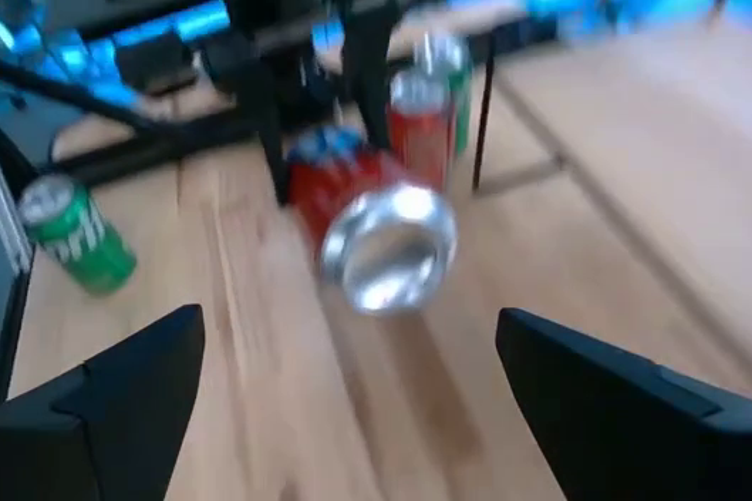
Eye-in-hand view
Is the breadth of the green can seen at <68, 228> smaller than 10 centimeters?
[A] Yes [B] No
A
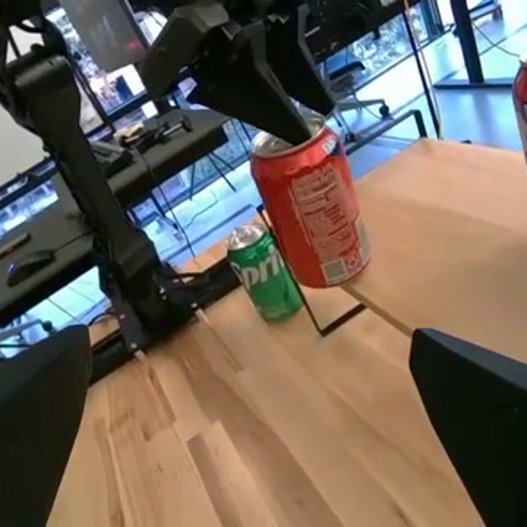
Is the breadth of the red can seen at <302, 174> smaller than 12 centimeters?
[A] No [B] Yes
B
